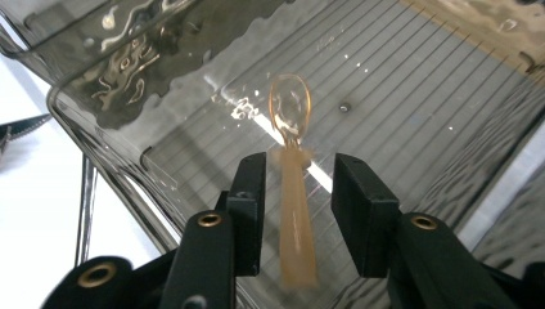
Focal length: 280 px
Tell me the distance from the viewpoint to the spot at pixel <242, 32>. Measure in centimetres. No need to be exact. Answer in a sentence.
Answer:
The spot at pixel <242, 32> appears at a camera distance of 18 centimeters.
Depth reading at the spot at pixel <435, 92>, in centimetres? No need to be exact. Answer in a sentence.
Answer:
Seen from the camera, the spot at pixel <435, 92> lies at a depth of 20 centimeters.
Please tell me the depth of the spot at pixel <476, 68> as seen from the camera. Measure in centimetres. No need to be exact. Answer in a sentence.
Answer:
The camera sees the spot at pixel <476, 68> at a depth of 20 centimeters.
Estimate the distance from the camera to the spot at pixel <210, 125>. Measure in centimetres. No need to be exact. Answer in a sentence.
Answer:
The distance from the camera to the spot at pixel <210, 125> is 20 centimeters.
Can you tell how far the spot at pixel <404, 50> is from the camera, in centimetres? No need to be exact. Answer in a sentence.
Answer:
Judging by eye, the spot at pixel <404, 50> is 21 centimeters from the camera.
